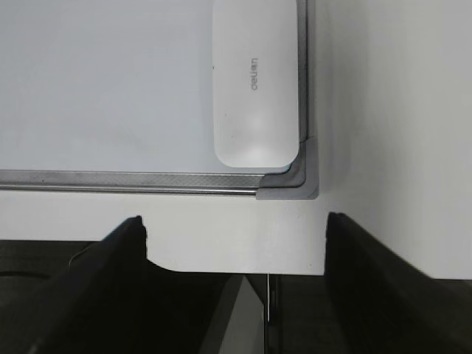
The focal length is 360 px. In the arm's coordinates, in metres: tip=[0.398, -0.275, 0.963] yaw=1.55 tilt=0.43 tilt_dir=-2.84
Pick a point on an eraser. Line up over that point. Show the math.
Eraser: pixel (254, 82)
Where the gripper would land: (260, 190)
Error right in the image ≈ -0.004 m
Error up in the image ≈ 0.086 m
Image right, in the arm's axes = (cos(yaw), sin(yaw)) = (cos(1.55), sin(1.55)) = (0.021, 1.000)
Image up, in the arm's axes = (-sin(yaw), cos(yaw)) = (-1.000, 0.021)
Move = error right × image right + error up × image up = -0.004 × (0.021, 1.000) + 0.086 × (-1.000, 0.021) = (-0.086, -0.002) m
Goal = tip + move = (0.398, -0.275) + (-0.086, -0.002) = (0.312, -0.277) m
Distance to move = √((-0.086)² + (-0.002)²) = 0.086 m
Already lined up (within 0.02 m)? 0.086 ≥ 0.02, so no
